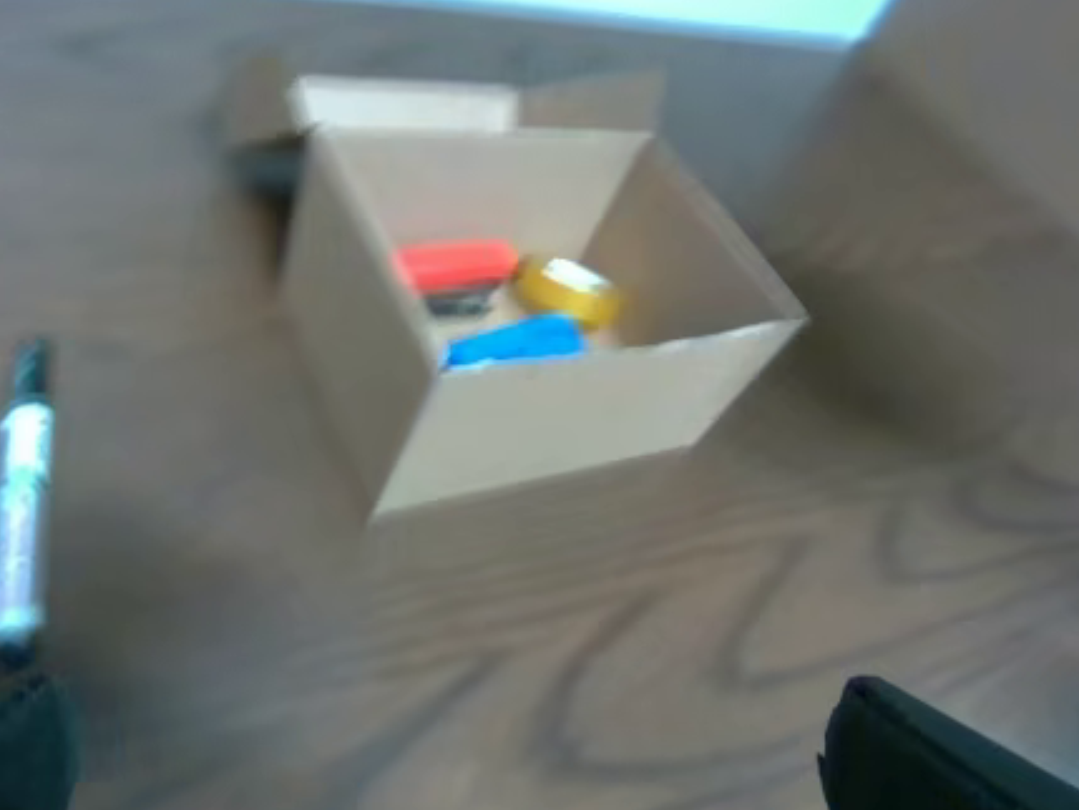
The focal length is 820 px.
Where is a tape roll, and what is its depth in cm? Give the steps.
Location: (557, 288)
Edge pixels: (520, 273), (616, 308)
Apparent span = √((616 - 520)² + (308 - 273)²) = 102 px
Actual span ≈ 5.7 cm
Depth = focal length · actual span / apparent span = 820 · 5.7 / 102 = 45.8 cm
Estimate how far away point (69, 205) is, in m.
0.408
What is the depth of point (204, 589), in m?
0.309
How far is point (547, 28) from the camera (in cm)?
71.5
